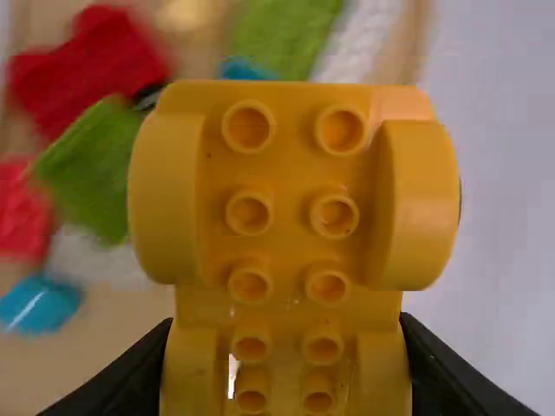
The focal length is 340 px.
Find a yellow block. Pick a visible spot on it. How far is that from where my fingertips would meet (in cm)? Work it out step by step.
Where the fingertips would meet: pixel (286, 334), depth ≈ 9.5 cm
Yellow block: pixel (291, 204), depth ≈ 6.7 cm
Ahead = object depth - fingertip depth = 6.7 - 9.5 = -2.8 cm
Right of the fingertips ≈ 0.1 cm
Down from the fingertips ≈ -3.6 cm
Distance = √(ahead² + right² + down²) = √((-2.8)² + 0.1² + (-3.6)²) = 4.6 cm
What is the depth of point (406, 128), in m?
0.062
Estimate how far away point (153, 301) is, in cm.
23.8
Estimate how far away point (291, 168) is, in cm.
6.5
